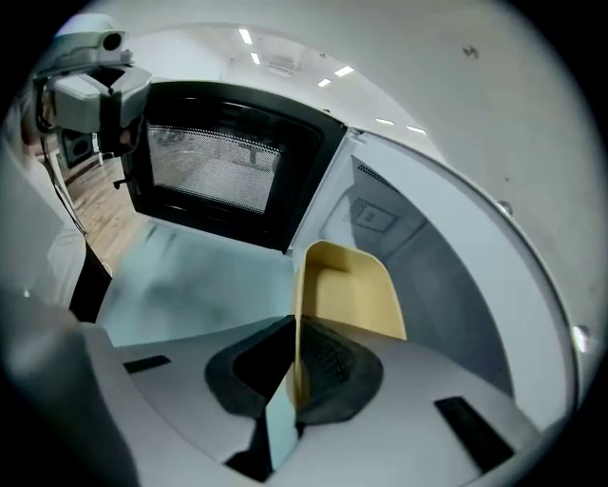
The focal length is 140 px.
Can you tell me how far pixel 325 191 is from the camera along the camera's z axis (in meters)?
0.19

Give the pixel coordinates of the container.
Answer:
(351, 291)

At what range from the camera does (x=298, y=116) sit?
126 mm

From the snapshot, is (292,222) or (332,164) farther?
(292,222)

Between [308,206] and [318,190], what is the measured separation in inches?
1.22

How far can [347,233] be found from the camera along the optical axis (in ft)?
0.91

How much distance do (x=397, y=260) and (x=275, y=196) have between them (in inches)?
12.30

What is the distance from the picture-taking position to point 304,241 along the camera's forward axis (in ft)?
0.87

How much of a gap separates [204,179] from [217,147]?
6.1cm

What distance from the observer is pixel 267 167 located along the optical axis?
186 mm

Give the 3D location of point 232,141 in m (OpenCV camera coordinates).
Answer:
(-0.093, -0.138, 0.156)

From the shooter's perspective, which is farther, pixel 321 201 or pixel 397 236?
pixel 397 236

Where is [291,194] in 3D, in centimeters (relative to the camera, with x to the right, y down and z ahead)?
(-1.6, -7.5, 20.9)

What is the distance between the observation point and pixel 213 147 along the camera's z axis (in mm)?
161

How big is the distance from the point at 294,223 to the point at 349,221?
0.330 feet

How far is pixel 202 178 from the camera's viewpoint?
196 mm

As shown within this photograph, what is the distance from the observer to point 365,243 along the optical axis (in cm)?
31.0

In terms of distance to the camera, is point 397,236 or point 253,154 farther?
point 397,236
